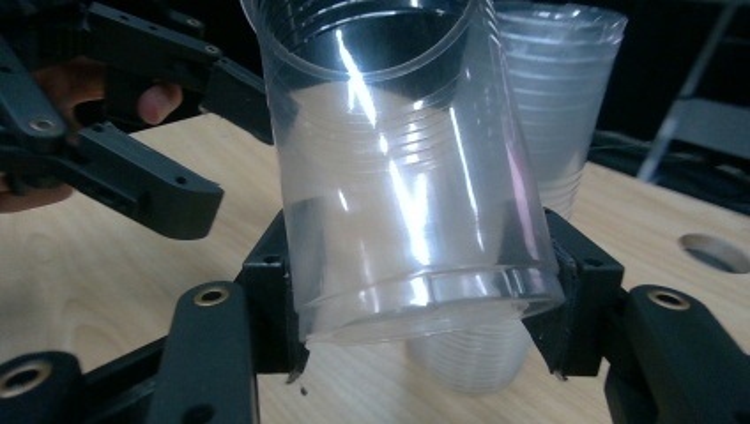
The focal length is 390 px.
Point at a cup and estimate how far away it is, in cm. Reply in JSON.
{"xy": [423, 257], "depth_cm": 6.5}
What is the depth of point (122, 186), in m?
0.111
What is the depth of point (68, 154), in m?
0.107
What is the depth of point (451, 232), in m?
0.067
